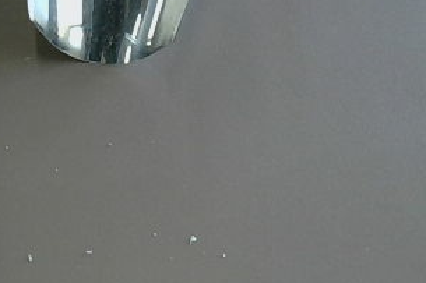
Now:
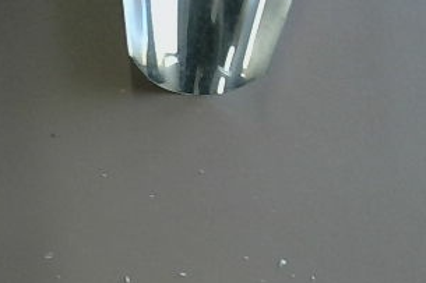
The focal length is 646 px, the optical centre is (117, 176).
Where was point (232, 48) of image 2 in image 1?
[140, 15]
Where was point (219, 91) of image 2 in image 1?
[127, 59]
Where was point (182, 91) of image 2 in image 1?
[89, 59]
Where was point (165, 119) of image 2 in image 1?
[72, 89]
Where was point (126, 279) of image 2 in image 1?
[30, 257]
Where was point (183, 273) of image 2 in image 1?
[90, 251]
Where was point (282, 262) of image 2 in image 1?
[193, 239]
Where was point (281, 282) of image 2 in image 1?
[191, 260]
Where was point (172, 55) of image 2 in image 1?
[77, 20]
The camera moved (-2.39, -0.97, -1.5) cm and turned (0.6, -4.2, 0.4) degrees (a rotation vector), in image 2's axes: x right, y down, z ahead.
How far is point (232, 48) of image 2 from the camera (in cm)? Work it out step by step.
Match in image 1: (140, 15)
Lens distortion: small
With the camera's turn undone = (140, 15) rotated by (-0.6, 4.2, -0.4) degrees = (186, 21)
Shift in x = 186 − 232 = -46 px
Pixels from centre = 186 − 117 = 69 px
Depth = (focal length × move right − pixels from centre × move ahead) ÷ shift = (646 × (-2.39) − 69 × (-1.5)) ÷ (-46) = (-1543.94 − (-103.5)) ÷ (-46) = -1440.44 ÷ (-46) = 31.3 cm
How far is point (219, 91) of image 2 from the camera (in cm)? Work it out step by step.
Match in image 1: (127, 59)
Lens distortion: small
With the camera's turn undone = (127, 59) rotated by (-0.6, 4.2, -0.4) degrees = (174, 65)
Shift in x = 174 − 219 = -45 px
Pixels from centre = 174 − 117 = 57 px
Depth = (focal length × move right − pixels from centre × move ahead) ÷ shift = (646 × (-2.39) − 57 × (-1.5)) ÷ (-45) = (-1543.94 − (-85.5)) ÷ (-45) = -1458.44 ÷ (-45) = 32.4 cm
